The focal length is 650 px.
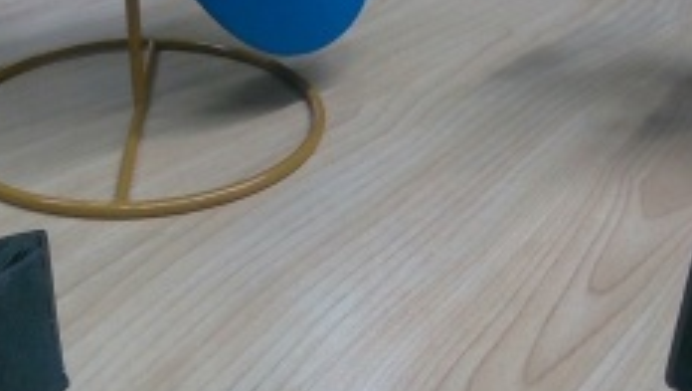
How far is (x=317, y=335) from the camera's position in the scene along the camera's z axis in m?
0.182

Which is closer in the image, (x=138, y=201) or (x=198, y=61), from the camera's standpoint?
(x=138, y=201)

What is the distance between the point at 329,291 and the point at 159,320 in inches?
2.04

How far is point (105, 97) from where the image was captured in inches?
11.63

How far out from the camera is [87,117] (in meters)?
0.276

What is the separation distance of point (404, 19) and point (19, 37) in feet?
0.748

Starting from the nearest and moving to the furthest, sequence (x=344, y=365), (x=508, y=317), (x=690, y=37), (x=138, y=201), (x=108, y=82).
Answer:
(x=344, y=365), (x=508, y=317), (x=138, y=201), (x=108, y=82), (x=690, y=37)

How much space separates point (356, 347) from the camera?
180 mm

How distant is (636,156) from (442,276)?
13.2cm

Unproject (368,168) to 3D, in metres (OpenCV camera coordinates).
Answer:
(0.008, -0.010, 0.263)

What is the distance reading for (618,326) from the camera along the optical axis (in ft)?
0.648

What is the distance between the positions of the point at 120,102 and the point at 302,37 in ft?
0.290

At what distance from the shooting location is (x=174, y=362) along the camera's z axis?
0.552 feet

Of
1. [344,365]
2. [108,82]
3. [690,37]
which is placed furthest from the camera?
[690,37]

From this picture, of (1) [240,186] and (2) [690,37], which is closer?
(1) [240,186]

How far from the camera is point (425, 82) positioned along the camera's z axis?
0.341 meters

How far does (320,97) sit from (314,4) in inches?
1.93

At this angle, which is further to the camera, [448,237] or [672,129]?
[672,129]

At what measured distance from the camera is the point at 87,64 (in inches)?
12.71

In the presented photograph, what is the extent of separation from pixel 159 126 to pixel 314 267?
0.110 meters

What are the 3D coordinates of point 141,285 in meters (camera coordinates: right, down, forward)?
(-0.063, 0.027, 0.193)

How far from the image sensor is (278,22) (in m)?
0.267

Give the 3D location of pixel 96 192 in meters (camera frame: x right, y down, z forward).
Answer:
(-0.091, -0.001, 0.230)
